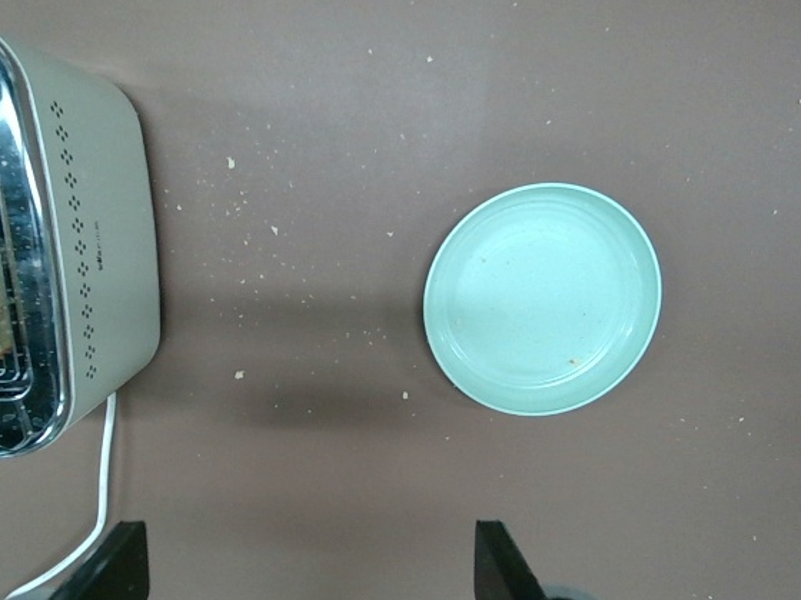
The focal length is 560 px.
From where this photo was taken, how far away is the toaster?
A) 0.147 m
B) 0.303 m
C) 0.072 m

B)

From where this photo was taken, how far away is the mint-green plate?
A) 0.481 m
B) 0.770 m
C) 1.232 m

A)

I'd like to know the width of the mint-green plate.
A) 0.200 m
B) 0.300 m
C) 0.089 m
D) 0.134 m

A)

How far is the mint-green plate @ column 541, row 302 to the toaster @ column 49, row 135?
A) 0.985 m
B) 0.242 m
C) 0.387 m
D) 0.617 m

C)

